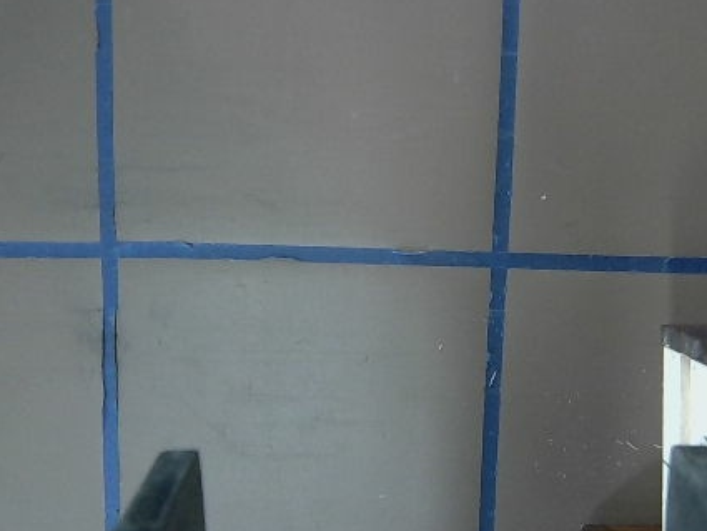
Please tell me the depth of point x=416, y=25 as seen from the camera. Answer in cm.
About 45.1 cm.
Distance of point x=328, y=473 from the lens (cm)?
It's roughly 48.8 cm from the lens.
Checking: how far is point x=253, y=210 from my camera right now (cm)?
Somewhere near 47.2 cm.
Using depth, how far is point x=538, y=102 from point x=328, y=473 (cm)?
Just about 26.0 cm.
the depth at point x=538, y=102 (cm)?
The depth is 45.1 cm.
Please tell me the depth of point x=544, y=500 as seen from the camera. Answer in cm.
47.8 cm, roughly.
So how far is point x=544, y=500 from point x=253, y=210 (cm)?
My estimate is 25.3 cm.
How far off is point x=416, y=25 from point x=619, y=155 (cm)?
~14.1 cm
